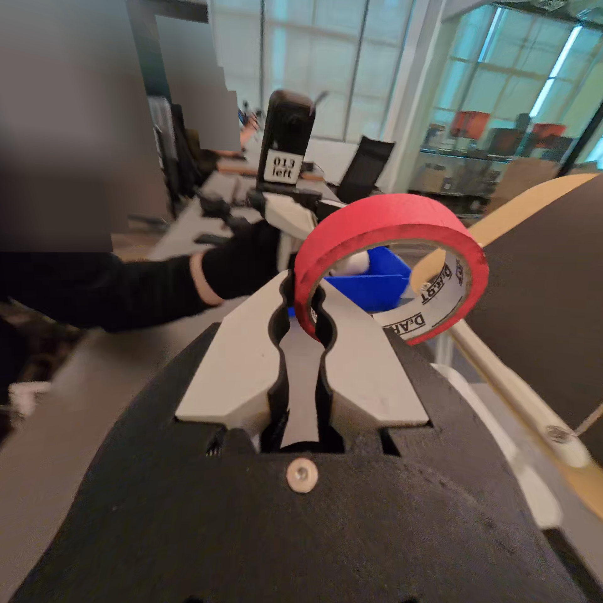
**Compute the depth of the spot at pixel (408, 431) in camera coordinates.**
around 6.2 centimeters

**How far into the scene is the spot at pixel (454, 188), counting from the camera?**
around 461.5 centimeters

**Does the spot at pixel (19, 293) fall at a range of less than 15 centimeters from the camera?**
no

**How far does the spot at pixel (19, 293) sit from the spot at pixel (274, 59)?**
around 527.4 centimeters

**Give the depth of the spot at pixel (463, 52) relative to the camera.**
around 392.2 centimeters

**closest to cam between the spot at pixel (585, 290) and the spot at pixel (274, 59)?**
the spot at pixel (585, 290)

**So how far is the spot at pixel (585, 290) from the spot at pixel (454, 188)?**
around 546.0 centimeters

